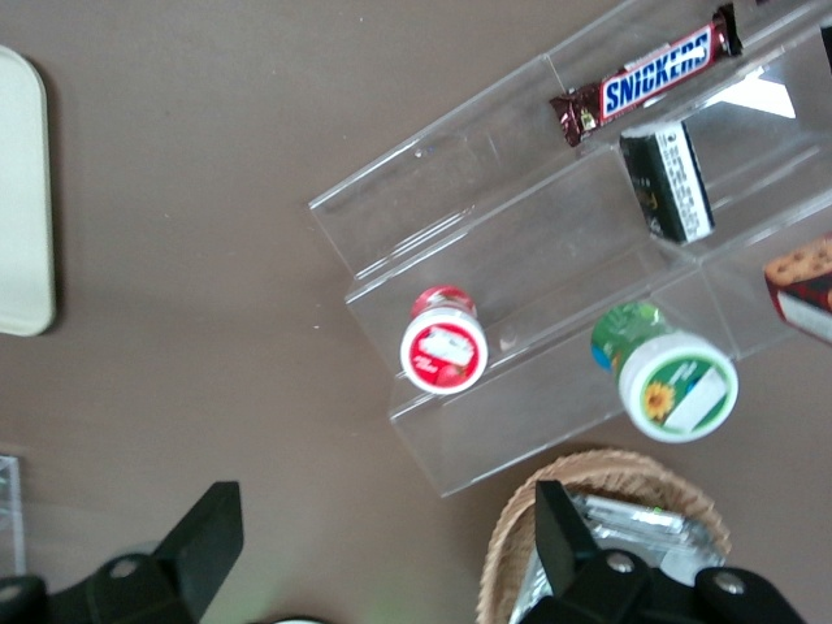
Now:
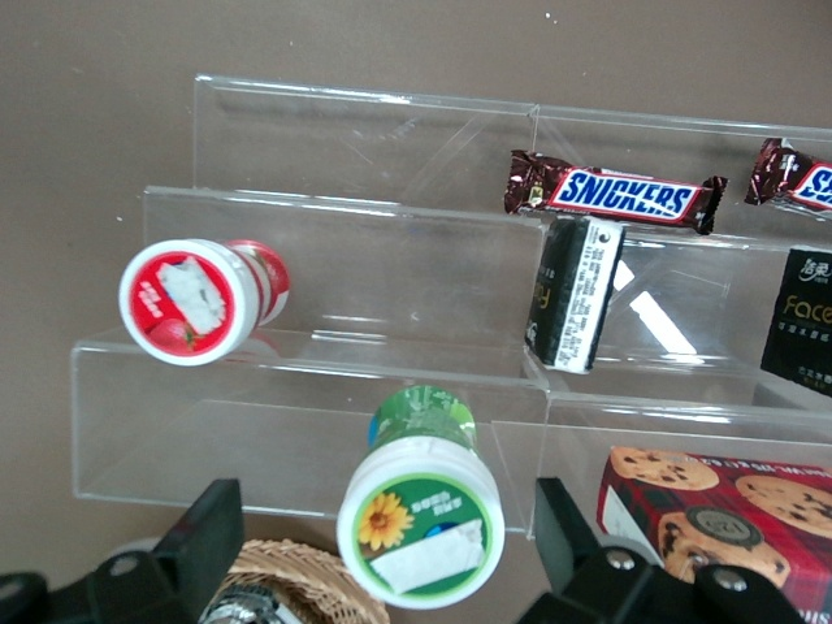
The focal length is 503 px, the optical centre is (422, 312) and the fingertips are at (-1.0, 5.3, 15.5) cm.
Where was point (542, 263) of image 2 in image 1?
[632, 175]
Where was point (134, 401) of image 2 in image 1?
[442, 426]
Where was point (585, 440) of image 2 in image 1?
[738, 271]
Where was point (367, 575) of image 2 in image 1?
[665, 432]
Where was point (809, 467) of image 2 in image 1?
out of view
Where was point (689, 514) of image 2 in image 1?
out of view
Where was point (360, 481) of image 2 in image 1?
[630, 388]
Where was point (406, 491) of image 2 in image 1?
[661, 376]
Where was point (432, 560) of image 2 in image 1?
[698, 404]
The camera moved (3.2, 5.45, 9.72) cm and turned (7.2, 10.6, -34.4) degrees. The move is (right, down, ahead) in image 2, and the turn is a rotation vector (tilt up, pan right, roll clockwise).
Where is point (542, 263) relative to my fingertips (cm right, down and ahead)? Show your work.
In image 1: (632, 175)
Lens distortion: small
Without the rotation = (632, 175) rotated by (-7.2, -10.6, 34.4) degrees = (552, 349)
Disparity in y = 349 - 263 = 86 px
Pixels from centre = 349 - 312 = 37 px
Depth = (focal length * move down - pixels from centre * move ahead) / disparity = (503 * 5.45 - 37 * 9.72) / 86 = (2741.35 - 359.64) / 86 = 2381.71 / 86 = 27.7 cm
Right of the camera = (x - centre x) * depth / focal length = (542 - 422) * 27.7 / 503 = 6.6 cm
Down from the camera = (y - centre y) * depth / focal length = (263 - 312) * 27.7 / 503 = -2.7 cm
From the fingertips = (right, down, depth) - fingertips = (6.6, -2.7, 27.7) - (-1.0, 5.3, 15.5) = (7.6, -8.0, 12.2) cm
Is that point where the fingertips would close? no
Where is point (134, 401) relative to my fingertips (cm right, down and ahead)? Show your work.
In image 1: (442, 426)
Lens distortion: small
Without the rotation = (442, 426) rotated by (-7.2, -10.6, 34.4) degrees = (261, 457)
Disparity in x = 261 - 134 = 127 px
Pixels from centre = 261 - 422 = -161 px
Depth = (focal length * move right - pixels from centre * move ahead) / disparity = (503 * 3.2 - (-161) * 9.72) / 127 = (1609.6 - (-1564.92)) / 127 = 3174.52 / 127 = 25.0 cm
Right of the camera ≈ -14.5 cm
Down from the camera ≈ 4.4 cm
From the fingertips = (right, down, depth) - fingertips = (-14.5, 4.4, 25.0) - (-1.0, 5.3, 15.5) = (-13.5, -0.9, 9.5) cm
Is that point where the fingertips would close? no
